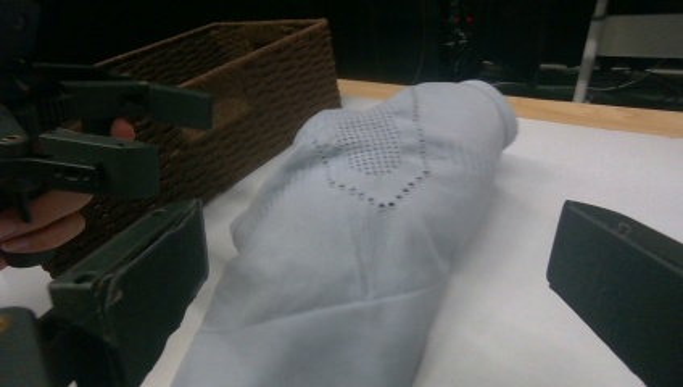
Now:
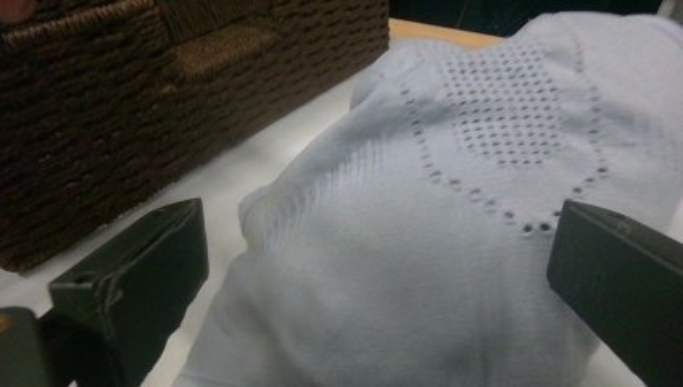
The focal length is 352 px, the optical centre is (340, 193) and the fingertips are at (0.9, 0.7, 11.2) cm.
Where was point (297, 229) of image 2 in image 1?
[264, 224]
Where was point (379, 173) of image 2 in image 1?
[304, 186]
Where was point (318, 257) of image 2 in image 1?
[275, 235]
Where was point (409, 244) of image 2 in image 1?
[320, 220]
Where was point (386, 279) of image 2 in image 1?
[309, 240]
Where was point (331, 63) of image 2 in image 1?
[295, 122]
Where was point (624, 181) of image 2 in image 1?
[440, 177]
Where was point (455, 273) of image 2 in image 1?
[344, 232]
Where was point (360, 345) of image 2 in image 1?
[297, 277]
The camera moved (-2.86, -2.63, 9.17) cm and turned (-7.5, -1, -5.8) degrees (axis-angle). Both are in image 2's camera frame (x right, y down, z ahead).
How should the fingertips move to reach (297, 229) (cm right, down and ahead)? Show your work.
Same point in image 1: (264, 224)
Lens distortion: small
Without the rotation = (264, 224) rotated by (7.5, 1, 5.8) degrees = (270, 170)
Parallax in y = 170 − 229 = -59 px
Pixels from centre = 170 − 193 = -23 px
Depth = (focal length × move down − pixels from centre × move ahead) ÷ parallax = (352 × (-2.63) − (-23) × 9.17) ÷ (-59) = (-925.76 − (-210.91)) ÷ (-59) = -714.85 ÷ (-59) = 12.1 cm
Right of the camera = (x − centre x) × depth ÷ focal length = (297 − 340) × 12.1 ÷ 352 = -1.5 cm
Down from the camera = (y − centre y) × depth ÷ focal length = (229 − 193) × 12.1 ÷ 352 = 1.2 cm
From the fingertips = (right, down, depth) − fingertips = (-1.5, 1.2, 12.1) − (0.9, 0.7, 11.2) = (-2.4, 0.5, 0.9) cm
If I closed now, would that point be between the fingertips? maybe
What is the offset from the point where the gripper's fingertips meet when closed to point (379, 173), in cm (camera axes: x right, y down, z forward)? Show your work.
Same point in image 1: (304, 186)
Lens distortion: small
Without the rotation = (304, 186) rotated by (7.5, 1, 5.8) degrees = (313, 136)
Parallax in x = 313 − 379 = -66 px
Pixels from centre = 313 − 340 = -27 px
Depth = (focal length × move right − pixels from centre × move ahead) ÷ parallax = (352 × (-2.86) − (-27) × 9.17) ÷ (-66) = (-1006.72 − (-247.59)) ÷ (-66) = -759.13 ÷ (-66) = 11.5 cm
Right of the camera = (x − centre x) × depth ÷ focal length = (379 − 340) × 11.5 ÷ 352 = 1.3 cm
Down from the camera = (y − centre y) × depth ÷ focal length = (173 − 193) × 11.5 ÷ 352 = -0.7 cm
From the fingertips = (right, down, depth) − fingertips = (1.3, -0.7, 11.5) − (0.9, 0.7, 11.2) = (0.4, -1.4, 0.3) cm
If I closed now, would that point be between the fingertips? maybe
